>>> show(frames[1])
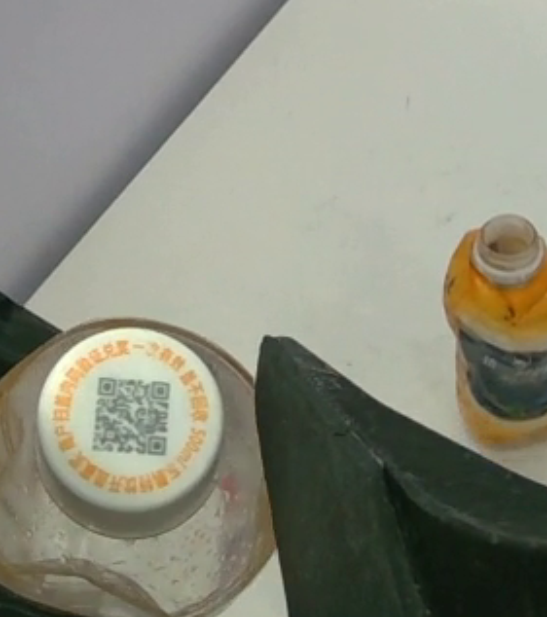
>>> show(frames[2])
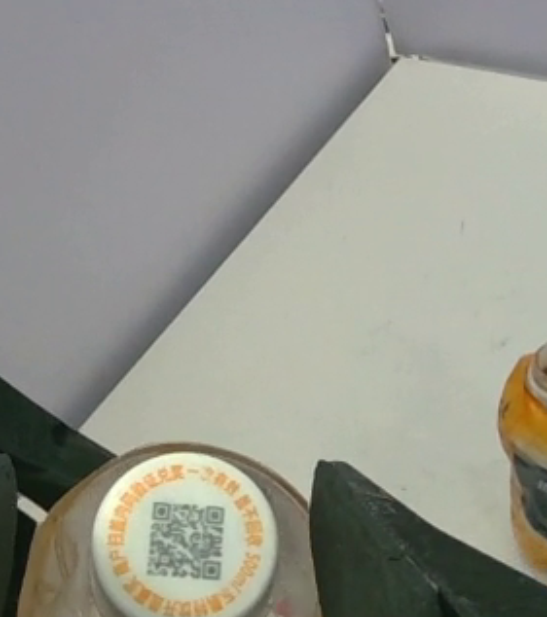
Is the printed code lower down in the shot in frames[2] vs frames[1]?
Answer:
yes
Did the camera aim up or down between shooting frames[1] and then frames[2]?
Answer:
up
